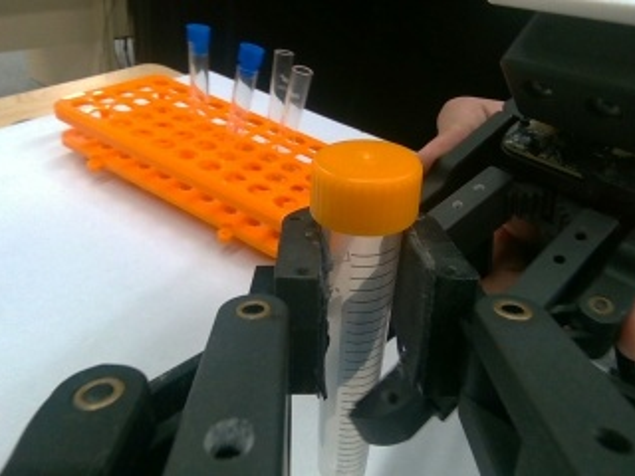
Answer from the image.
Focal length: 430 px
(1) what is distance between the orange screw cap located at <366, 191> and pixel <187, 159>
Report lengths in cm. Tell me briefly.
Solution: Straight-line distance, the orange screw cap located at <366, 191> to pixel <187, 159>: 27.6 cm.
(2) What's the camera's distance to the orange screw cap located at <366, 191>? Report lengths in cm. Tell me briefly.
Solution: Measured from the camera, the orange screw cap located at <366, 191> is 8.3 cm away.
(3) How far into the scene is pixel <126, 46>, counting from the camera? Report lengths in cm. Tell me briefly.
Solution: From the lens, pixel <126, 46> is about 169.7 cm away.
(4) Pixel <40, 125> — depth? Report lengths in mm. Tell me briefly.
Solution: The estimated depth of pixel <40, 125> from the camera is 407 mm.
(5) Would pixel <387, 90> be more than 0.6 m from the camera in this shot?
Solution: Yes
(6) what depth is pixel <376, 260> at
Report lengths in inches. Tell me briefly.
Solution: Along the camera's viewing axis, pixel <376, 260> is 3.6 in out.
